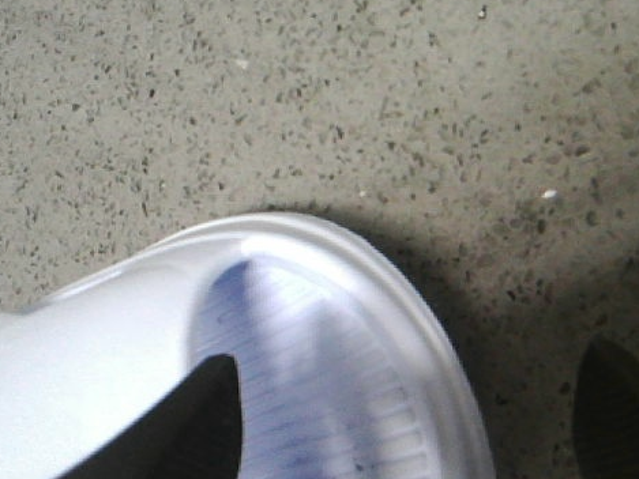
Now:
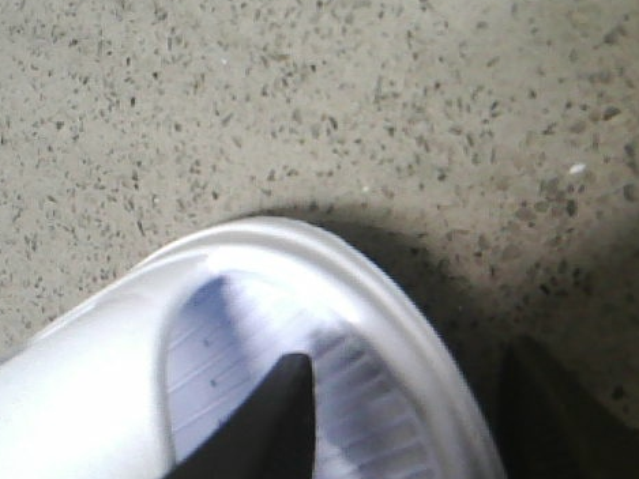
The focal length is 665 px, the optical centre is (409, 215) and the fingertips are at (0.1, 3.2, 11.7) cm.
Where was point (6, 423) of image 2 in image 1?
[31, 366]
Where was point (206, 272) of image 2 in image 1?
[238, 254]
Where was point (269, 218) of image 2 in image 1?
[282, 212]
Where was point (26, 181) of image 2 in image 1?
[35, 156]
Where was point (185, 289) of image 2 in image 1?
[218, 266]
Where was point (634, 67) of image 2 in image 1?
[604, 114]
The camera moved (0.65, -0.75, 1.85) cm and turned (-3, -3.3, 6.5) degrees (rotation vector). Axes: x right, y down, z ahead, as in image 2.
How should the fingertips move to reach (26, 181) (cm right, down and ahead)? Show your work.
Same point in image 1: (35, 156)
Lens distortion: small
With the camera's turn undone = (35, 156) rotated by (3, 3.3, -6.5) degrees = (76, 163)
Parallax in x = 76 - 26 = 50 px
Pixels from centre = 76 - 409 = -333 px
Depth = (focal length · move right - pixels from centre · move ahead) / parallax = (665 · 0.65 - (-333) · 1.85) / 50 = (432.25 - (-616.05)) / 50 = 1048.3 / 50 = 21.0 cm
Right of the camera = (x - centre x) · depth / focal length = (26 - 409) · 21.0 / 665 = -12.1 cm
Down from the camera = (y - centre y) · depth / focal length = (181 - 215) · 21.0 / 665 = -1.1 cm
From the fingertips = (right, down, depth) - fingertips = (-12.1, -1.1, 21.0) - (0.1, 3.2, 11.7) = (-12.2, -4.3, 9.3) cm
Between the fingers? no
